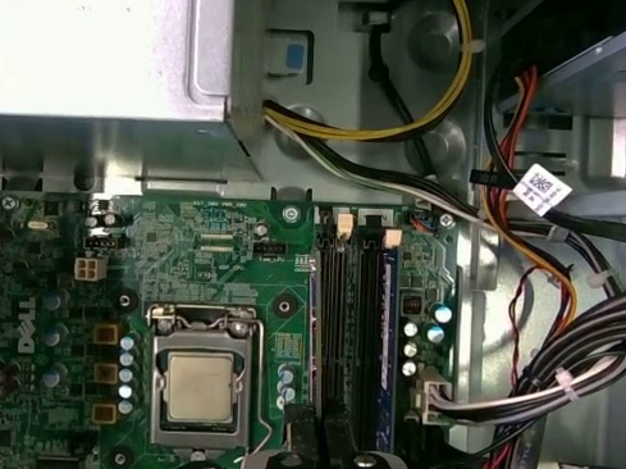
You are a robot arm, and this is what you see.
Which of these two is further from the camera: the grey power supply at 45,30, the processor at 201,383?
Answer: processor
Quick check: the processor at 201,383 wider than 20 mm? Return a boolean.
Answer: True
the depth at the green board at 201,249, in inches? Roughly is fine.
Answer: 9
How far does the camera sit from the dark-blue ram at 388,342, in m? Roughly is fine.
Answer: 0.22
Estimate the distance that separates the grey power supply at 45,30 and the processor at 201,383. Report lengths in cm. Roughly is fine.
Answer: 17
